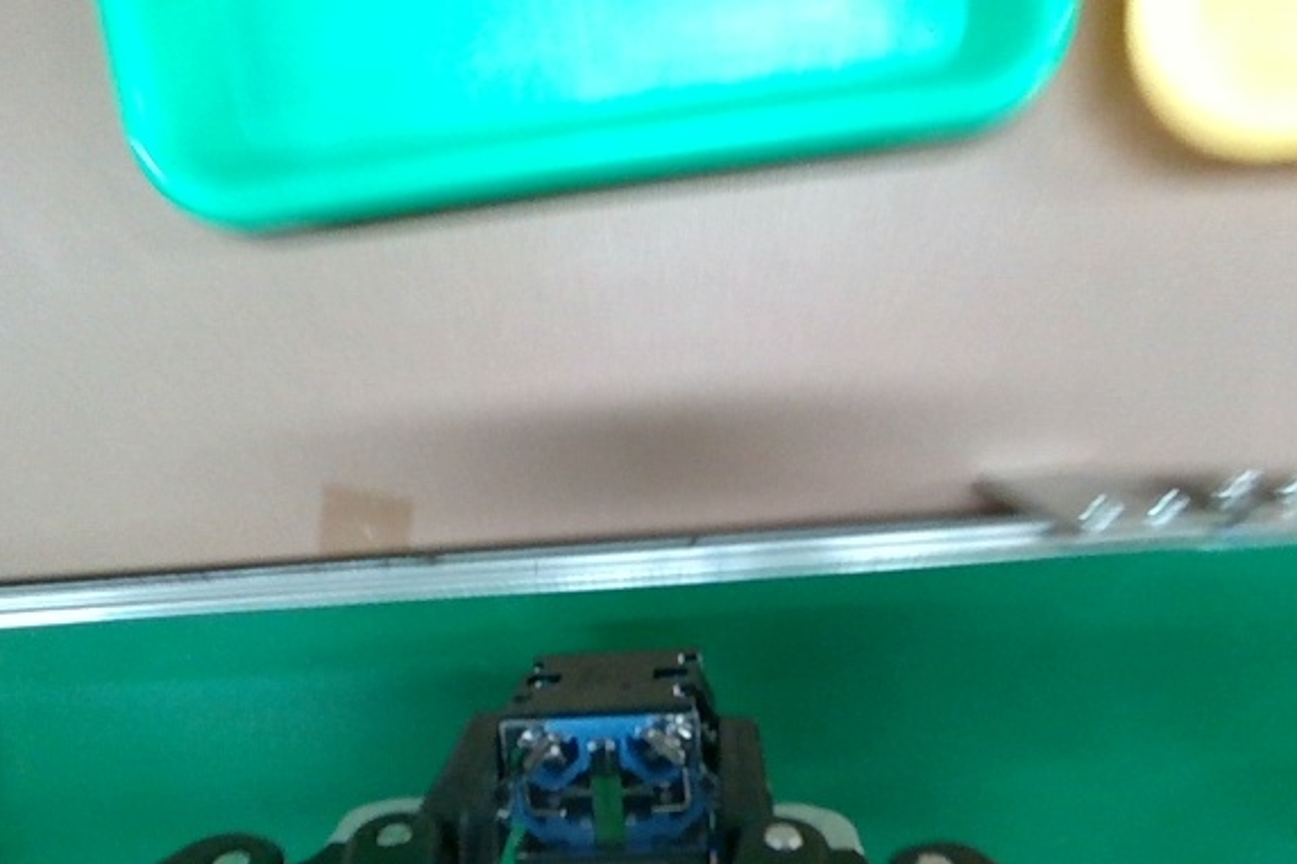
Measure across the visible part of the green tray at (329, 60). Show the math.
Real size ≈ 24.6 cm
Edges: (114, 65), (1053, 65)
Size in pixels = 1053 − 114 = 939 px
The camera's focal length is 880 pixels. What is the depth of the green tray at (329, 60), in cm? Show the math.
Distance from the camera = focal length × real size ÷ size in pixels = 880 × 24.6 ÷ 939 = 23.1 cm
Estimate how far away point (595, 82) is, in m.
0.249
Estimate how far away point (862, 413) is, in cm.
26.3
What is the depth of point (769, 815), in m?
0.125
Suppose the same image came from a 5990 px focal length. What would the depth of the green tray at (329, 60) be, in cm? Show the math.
Distance from the camera = focal length × real size ÷ size in pixels = 5990 × 24.6 ÷ 939 = 156.9 cm
